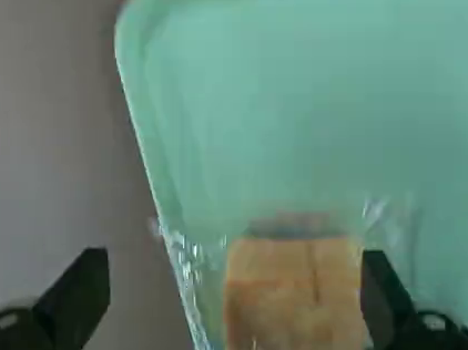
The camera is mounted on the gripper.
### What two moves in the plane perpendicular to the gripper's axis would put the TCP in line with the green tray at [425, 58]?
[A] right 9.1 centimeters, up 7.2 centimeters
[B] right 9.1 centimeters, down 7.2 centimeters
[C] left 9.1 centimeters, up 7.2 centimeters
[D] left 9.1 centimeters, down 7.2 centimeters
A

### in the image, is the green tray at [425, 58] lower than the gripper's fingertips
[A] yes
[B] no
B

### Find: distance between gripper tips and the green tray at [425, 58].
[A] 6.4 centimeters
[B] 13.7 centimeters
B

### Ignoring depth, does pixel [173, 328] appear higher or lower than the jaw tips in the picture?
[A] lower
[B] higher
A

